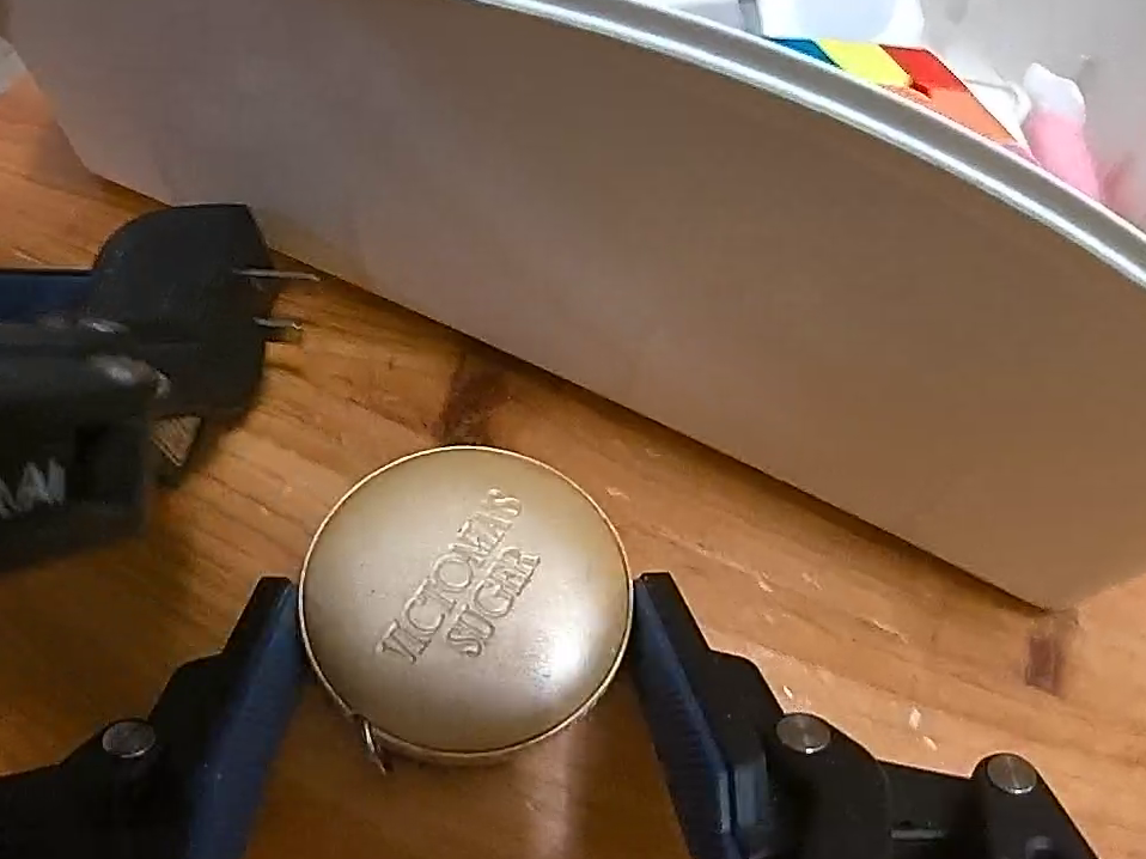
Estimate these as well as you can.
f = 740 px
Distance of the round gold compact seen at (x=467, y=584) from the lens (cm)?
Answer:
11 cm
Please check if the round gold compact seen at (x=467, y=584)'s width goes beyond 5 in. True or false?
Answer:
false
